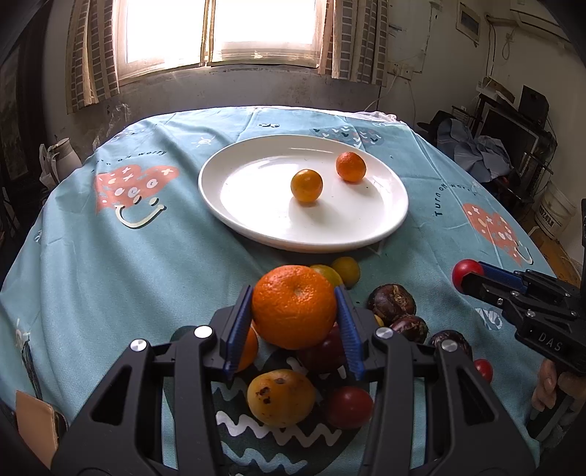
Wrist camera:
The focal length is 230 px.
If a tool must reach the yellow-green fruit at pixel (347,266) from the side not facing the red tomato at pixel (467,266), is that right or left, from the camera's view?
left
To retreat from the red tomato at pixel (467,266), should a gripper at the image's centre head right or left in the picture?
left
